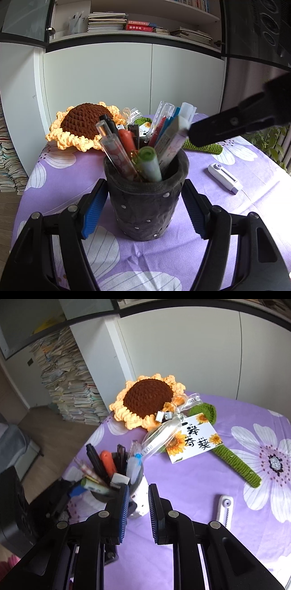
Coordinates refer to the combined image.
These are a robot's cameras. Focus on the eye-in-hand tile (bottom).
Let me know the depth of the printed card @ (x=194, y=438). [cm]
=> 25.5 centimeters
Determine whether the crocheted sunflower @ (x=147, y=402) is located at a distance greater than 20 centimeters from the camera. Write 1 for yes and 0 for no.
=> 1
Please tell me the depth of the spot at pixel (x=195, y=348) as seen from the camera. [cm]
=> 43.5 centimeters
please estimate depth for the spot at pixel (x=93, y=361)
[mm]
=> 603 millimeters
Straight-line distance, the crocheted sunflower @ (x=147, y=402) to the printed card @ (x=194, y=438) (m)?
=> 0.135 meters
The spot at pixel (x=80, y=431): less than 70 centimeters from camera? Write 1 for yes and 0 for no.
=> 0
